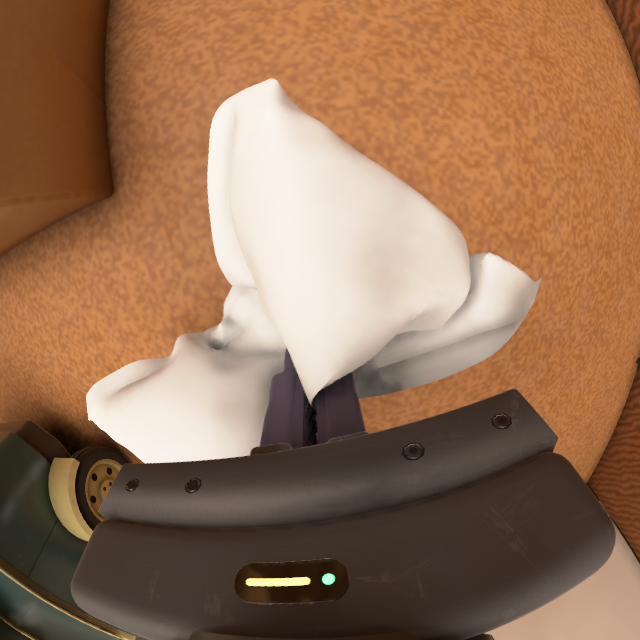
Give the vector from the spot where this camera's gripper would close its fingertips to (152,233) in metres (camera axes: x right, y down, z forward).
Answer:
(-0.146, -0.094, 0.074)

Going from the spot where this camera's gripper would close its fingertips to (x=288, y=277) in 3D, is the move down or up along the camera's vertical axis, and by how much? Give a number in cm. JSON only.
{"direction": "up", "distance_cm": 3.0}

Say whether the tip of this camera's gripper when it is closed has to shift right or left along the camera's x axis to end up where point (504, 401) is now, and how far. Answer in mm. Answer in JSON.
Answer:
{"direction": "right", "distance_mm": 45}

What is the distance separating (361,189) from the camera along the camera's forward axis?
0.283ft

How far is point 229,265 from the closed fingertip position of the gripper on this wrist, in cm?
6.6

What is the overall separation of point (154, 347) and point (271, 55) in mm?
294

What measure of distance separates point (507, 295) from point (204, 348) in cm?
15.1

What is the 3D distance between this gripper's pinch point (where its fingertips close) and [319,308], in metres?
0.071

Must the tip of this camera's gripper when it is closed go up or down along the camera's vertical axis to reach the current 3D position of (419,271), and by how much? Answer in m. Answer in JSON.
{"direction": "up", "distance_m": 0.032}

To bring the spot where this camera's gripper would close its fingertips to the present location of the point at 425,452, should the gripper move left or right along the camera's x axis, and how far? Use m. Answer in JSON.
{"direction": "right", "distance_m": 0.024}

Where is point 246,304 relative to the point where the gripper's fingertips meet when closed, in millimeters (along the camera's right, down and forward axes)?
(-44, -27, 30)

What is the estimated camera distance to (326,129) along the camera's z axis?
0.299 ft

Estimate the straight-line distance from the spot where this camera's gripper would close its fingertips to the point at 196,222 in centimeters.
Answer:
16.0

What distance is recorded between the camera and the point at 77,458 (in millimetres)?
254

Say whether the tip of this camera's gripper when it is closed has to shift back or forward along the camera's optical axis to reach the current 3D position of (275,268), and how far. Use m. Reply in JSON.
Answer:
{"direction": "back", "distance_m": 0.064}

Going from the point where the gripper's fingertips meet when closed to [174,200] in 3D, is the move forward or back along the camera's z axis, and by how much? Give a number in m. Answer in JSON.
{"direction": "forward", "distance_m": 0.065}

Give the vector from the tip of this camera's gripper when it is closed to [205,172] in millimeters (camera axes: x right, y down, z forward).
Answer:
(-92, -138, 58)

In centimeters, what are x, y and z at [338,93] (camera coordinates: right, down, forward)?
(1.5, -18.3, 18.9)

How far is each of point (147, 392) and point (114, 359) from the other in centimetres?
19.2

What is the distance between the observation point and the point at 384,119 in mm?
199
